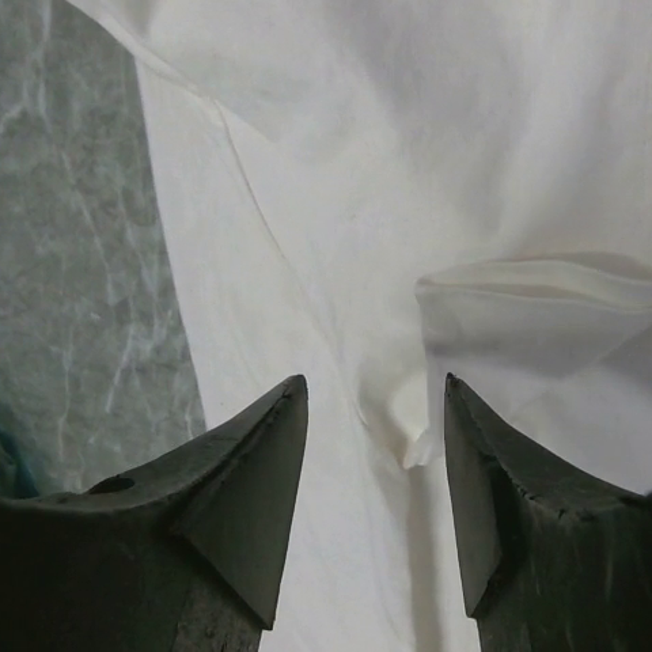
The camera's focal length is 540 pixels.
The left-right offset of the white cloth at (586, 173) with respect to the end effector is six centimetres right.
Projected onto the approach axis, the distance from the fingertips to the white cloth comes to five centimetres.
